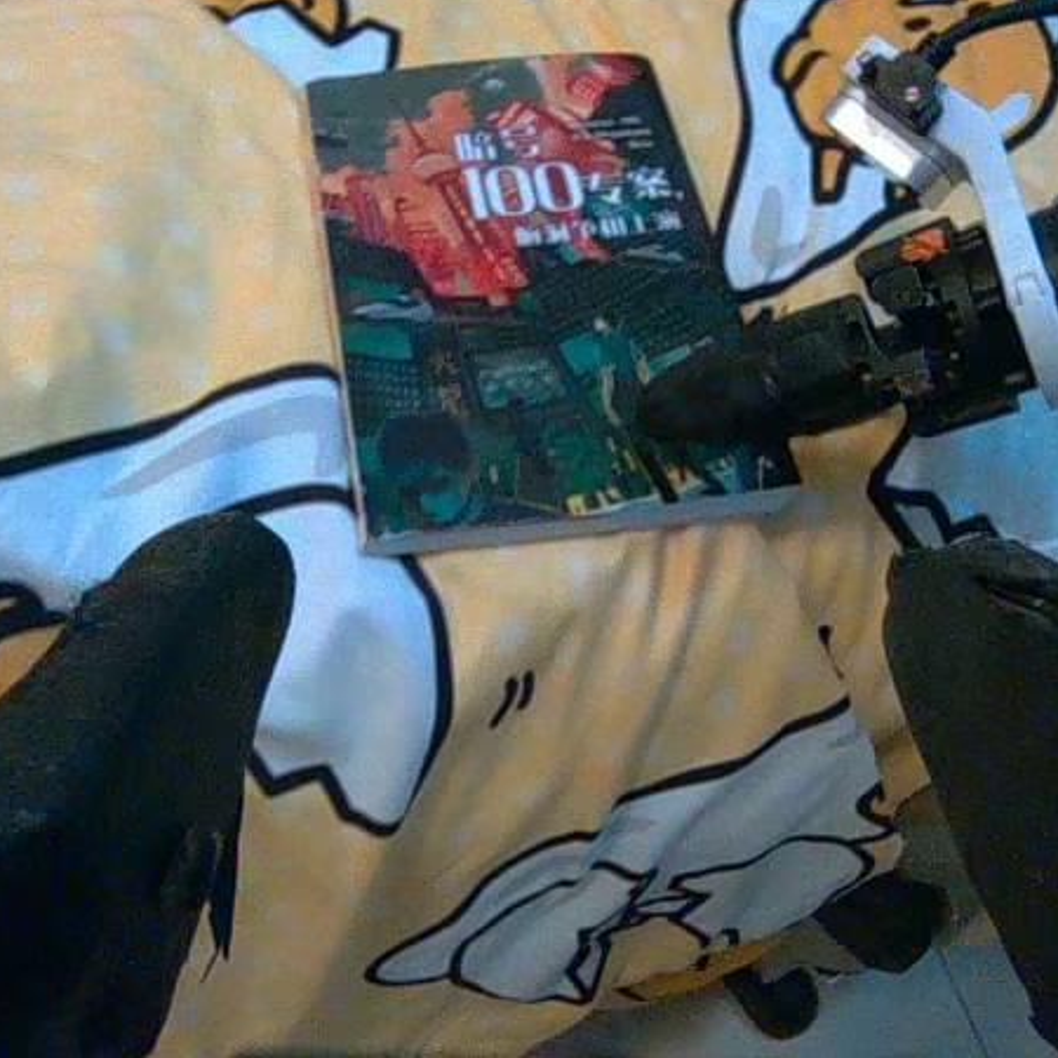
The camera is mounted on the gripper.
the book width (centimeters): 14
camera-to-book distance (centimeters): 33
